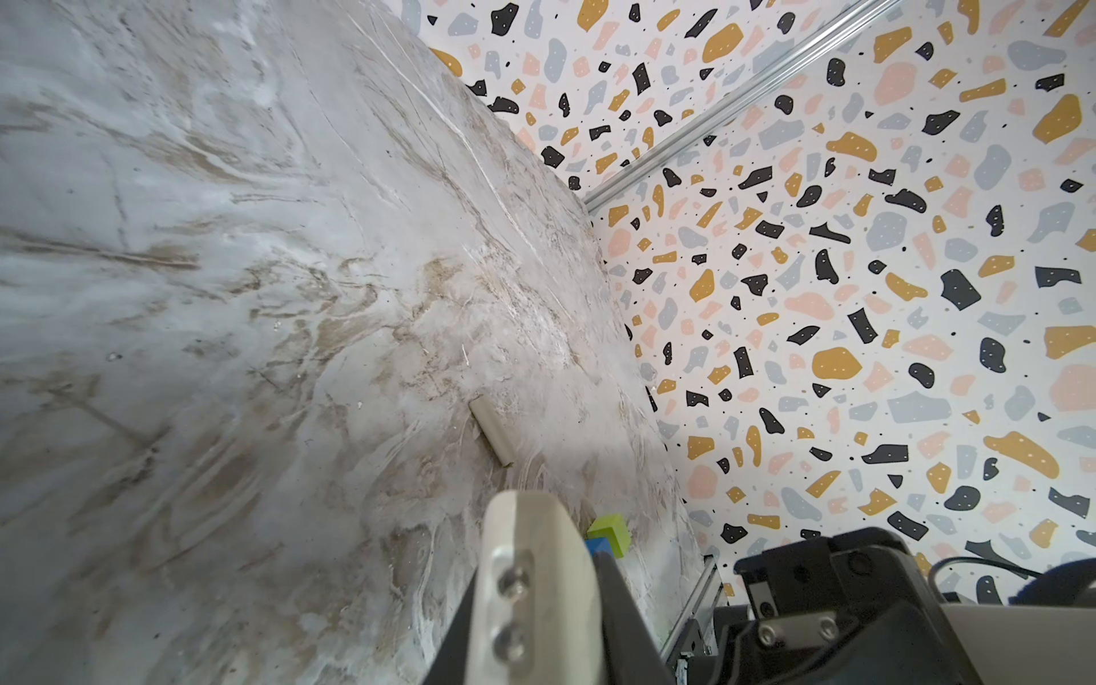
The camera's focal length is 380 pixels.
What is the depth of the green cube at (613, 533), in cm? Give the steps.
Physical span: about 4.1 cm
Edges: (594, 521), (630, 543)
Apparent span = sqrt((630 - 594)^2 + (543 - 521)^2) = 42 px
Distance = focal length * physical span / apparent span = 380 * 4.1 / 42 = 37.1 cm
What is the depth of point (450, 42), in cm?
52.4
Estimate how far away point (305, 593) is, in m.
0.177
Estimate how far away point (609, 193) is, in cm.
85.7
